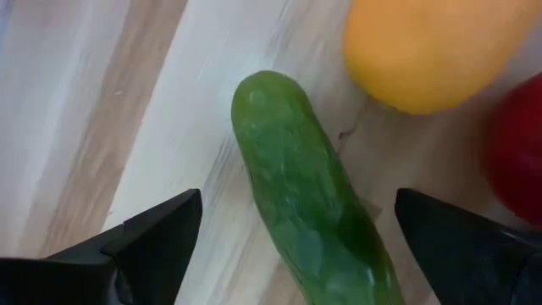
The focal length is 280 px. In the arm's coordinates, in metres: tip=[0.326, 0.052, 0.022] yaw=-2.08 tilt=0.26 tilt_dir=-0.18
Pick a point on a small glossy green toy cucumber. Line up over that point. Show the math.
Small glossy green toy cucumber: pixel (317, 219)
Going straight down, the gripper lands at: (299, 203)
Error right in the image ≈ 0.007 m
Error up in the image ≈ -0.006 m
Image right, in the arm's axes = (cos(yaw), sin(yaw)) = (cos(-2.08), sin(-2.08)) = (-0.487, -0.873)
Image up, in the arm's axes = (-sin(yaw), cos(yaw)) = (0.873, -0.487)
Move = error right × image right + error up × image up = 0.007 × (-0.487, -0.873) + (-0.006) × (0.873, -0.487) = (-0.009, -0.003) m
Target = tip + move = (0.326, 0.052) + (-0.009, -0.003) = (0.317, 0.049) m
Distance to move = √((-0.009)² + (-0.003)²) = 0.009 m
Lined up already (within 0.02 m)? 0.009 < 0.02, so yes
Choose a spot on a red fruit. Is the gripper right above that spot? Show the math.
Red fruit: pixel (512, 153)
Going straight down, the gripper lands at: (299, 203)
Error right in the image ≈ 0.072 m
Error up in the image ≈ 0.021 m
Image right, in the arm's axes = (cos(yaw), sin(yaw)) = (cos(-2.08), sin(-2.08)) = (-0.487, -0.873)
Image up, in the arm's axes = (-sin(yaw), cos(yaw)) = (0.873, -0.487)
Move = error right × image right + error up × image up = 0.072 × (-0.487, -0.873) + 0.021 × (0.873, -0.487) = (-0.017, -0.073) m
Target = tip + move = (0.326, 0.052) + (-0.017, -0.073) = (0.309, -0.021) m
Distance to move = √((-0.017)² + (-0.073)²) = 0.075 m
Lined up (within 0.02 m)? 0.075 ≥ 0.02, so no
